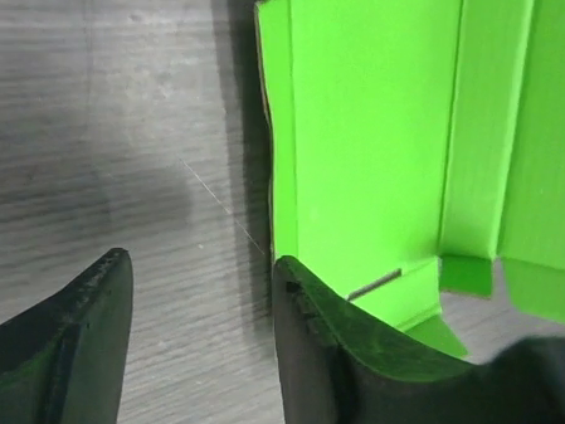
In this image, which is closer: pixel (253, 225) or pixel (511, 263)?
pixel (253, 225)
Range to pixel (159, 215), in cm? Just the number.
15.9
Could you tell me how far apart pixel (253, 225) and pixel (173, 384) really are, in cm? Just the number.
6.3
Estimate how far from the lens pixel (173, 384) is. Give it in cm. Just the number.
18.8
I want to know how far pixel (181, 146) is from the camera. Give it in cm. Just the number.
15.5
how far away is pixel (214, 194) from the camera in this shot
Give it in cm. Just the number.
16.8
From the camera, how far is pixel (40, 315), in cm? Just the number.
9.0
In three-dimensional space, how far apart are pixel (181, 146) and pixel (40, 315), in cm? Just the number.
7.5
